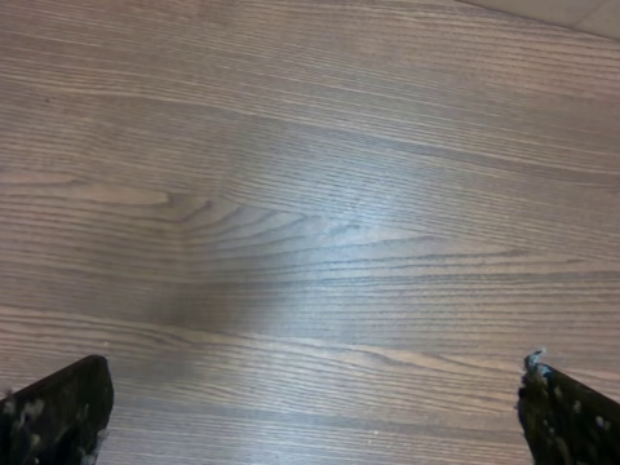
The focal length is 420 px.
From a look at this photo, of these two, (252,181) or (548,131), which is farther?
(548,131)

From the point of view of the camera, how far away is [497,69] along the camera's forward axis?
44.9 centimetres

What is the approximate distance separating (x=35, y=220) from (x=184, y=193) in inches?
5.28

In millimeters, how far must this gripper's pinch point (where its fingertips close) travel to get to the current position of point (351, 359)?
337

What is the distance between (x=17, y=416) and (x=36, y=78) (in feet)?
1.377

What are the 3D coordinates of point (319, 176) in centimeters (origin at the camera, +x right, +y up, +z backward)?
(1.0, 5.6, -42.0)

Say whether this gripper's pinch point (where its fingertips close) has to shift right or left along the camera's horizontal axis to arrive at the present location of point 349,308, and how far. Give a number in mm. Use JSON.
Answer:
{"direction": "right", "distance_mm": 38}

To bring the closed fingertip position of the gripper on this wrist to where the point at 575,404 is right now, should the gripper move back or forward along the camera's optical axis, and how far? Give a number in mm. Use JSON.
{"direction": "back", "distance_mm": 21}

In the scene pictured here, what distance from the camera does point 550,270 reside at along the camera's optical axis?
0.447m

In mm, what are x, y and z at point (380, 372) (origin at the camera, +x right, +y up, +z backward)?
(71, -141, -420)

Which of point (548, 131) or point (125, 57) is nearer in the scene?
point (125, 57)

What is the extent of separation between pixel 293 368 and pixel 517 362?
23.8cm

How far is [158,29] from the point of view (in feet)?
1.333

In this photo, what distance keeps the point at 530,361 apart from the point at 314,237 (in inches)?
10.52

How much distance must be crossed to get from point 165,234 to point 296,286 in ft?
0.438

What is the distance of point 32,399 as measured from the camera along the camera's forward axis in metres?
0.072

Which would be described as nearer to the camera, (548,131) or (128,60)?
(128,60)

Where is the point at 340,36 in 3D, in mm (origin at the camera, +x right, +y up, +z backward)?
(31, 201, -429)

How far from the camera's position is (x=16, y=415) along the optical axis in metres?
0.068

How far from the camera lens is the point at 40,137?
15.33 inches

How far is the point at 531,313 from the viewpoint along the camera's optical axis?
44.2 cm

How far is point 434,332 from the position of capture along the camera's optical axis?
429mm

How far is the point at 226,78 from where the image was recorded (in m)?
0.413

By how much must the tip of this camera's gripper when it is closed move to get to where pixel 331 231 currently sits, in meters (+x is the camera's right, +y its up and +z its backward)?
(0.020, 0.035, -0.324)

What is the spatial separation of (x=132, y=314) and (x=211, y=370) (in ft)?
0.295
